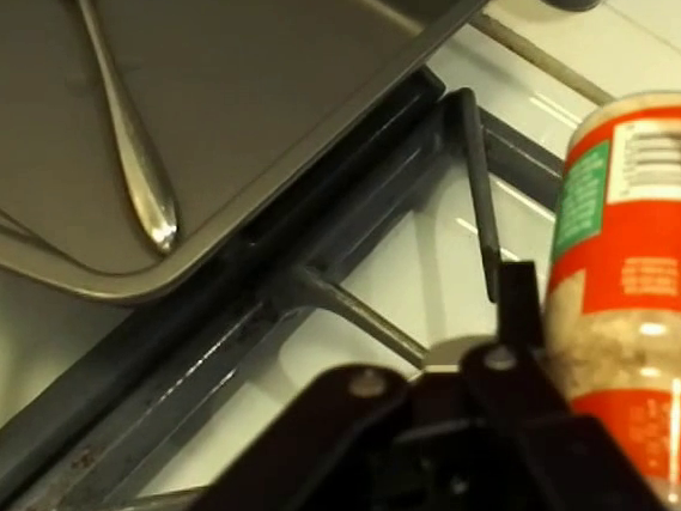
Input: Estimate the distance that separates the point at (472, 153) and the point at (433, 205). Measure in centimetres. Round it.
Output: Roughly 5 centimetres in a straight line.
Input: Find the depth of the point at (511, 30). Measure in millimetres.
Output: Maybe 423 millimetres.
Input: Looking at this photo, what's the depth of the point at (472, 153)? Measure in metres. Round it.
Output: It's 0.36 metres away.
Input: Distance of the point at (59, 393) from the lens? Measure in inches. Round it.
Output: Around 12 inches.
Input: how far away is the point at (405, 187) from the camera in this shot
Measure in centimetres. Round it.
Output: It's about 37 centimetres away.
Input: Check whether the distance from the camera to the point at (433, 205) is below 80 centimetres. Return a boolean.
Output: True
